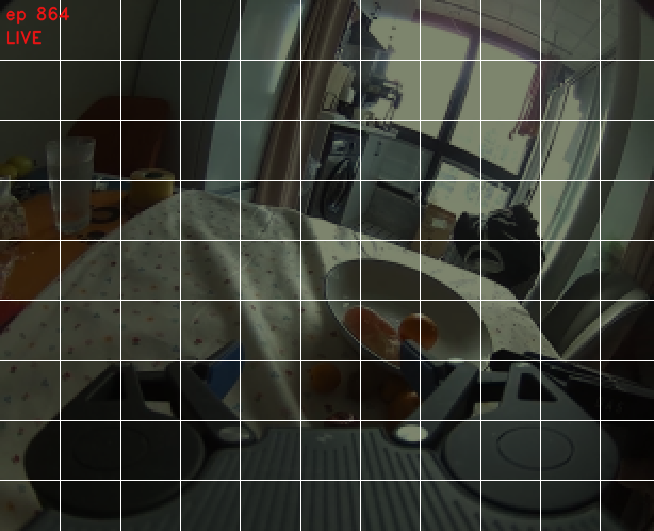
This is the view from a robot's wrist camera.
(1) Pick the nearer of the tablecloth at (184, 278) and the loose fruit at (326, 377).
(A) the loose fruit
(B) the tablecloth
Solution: A
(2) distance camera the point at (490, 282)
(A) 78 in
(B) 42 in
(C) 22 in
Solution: C
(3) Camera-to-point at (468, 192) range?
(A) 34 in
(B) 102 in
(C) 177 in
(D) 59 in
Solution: B
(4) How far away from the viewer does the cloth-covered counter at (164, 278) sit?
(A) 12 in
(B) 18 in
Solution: A
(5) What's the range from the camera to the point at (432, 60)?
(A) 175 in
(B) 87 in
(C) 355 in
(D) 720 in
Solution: B
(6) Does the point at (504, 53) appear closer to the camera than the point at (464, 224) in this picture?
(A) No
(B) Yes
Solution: A
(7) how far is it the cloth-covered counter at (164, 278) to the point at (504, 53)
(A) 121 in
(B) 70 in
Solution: A
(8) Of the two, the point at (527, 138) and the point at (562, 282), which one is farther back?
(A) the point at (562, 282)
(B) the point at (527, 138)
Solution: B
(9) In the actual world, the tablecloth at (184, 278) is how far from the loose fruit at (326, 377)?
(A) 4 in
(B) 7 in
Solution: B
